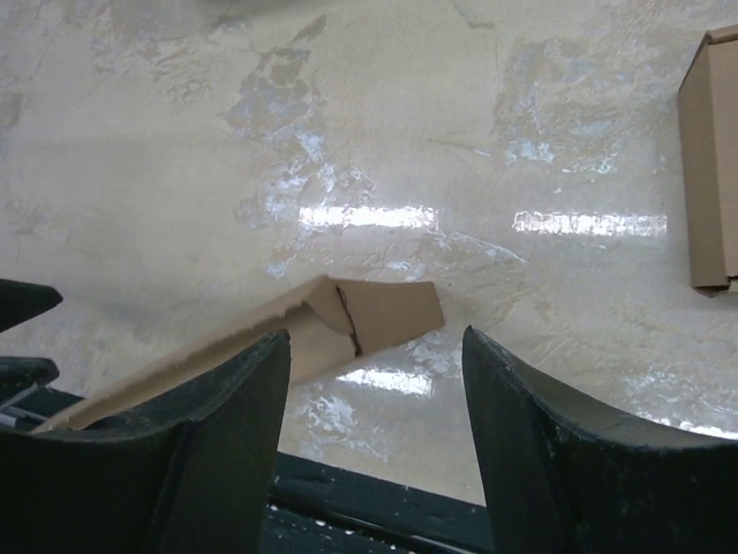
Give the horizontal offset in the image from the fingertips to the plain brown corrugated-cardboard paper box at 708,92. Report lengths in inches.
Right by 5.8 inches.
Along the approach direction, how far must the gripper still advance to reach the plain brown corrugated-cardboard paper box at 708,92, in inches?
4.3 inches.
